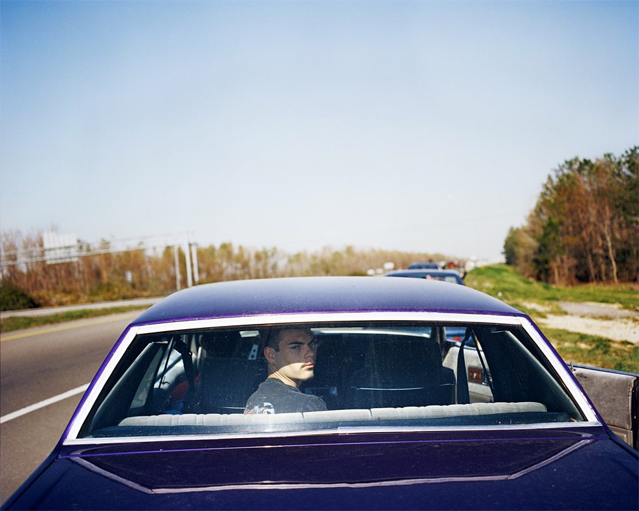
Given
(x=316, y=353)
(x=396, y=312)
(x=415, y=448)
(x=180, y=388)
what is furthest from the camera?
(x=180, y=388)

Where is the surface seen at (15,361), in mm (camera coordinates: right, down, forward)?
(-6343, 2214, 12297)

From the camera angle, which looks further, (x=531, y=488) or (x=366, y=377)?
(x=366, y=377)

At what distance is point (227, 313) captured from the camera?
8.25ft

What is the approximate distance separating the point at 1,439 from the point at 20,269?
144ft

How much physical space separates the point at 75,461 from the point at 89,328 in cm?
1780

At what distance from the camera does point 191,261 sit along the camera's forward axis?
2295 inches

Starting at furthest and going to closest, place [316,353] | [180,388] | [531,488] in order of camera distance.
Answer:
1. [180,388]
2. [316,353]
3. [531,488]

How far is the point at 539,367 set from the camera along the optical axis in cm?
254

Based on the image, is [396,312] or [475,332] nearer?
[396,312]

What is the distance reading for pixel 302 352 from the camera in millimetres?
2799

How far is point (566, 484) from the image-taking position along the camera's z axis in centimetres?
172

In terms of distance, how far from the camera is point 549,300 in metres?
25.1

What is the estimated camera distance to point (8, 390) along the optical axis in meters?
9.16

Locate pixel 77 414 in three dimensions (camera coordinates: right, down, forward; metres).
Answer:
(-0.94, 0.62, 2.29)

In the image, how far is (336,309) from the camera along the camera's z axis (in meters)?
2.46

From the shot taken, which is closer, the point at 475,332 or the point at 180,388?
the point at 475,332

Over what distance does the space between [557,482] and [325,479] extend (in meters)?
0.68

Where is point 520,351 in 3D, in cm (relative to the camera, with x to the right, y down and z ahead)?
(92, 44, 269)

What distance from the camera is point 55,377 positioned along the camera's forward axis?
33.1 ft

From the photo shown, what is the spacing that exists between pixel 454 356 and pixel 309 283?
5.06 feet

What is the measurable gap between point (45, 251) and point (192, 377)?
44950 mm

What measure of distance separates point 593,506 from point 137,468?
4.52 feet
